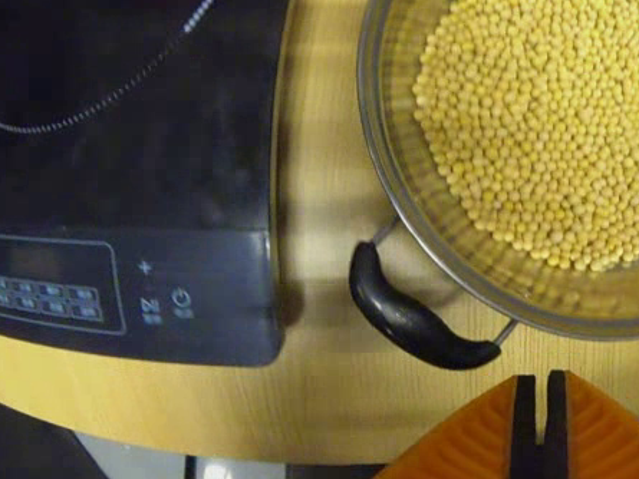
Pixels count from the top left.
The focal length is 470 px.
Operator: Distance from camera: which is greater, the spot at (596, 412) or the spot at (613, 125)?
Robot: The spot at (613, 125).
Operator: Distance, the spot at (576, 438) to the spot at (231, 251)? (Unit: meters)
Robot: ~0.155 metres.
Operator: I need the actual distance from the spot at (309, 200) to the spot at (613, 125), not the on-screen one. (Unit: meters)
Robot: ~0.165 metres.
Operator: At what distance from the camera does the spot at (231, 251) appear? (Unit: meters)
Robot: ~0.202 metres.
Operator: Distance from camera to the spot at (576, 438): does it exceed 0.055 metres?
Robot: Yes.
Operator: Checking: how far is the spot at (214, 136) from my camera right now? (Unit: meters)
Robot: ~0.194 metres.
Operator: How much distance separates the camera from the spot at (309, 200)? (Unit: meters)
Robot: ~0.224 metres.
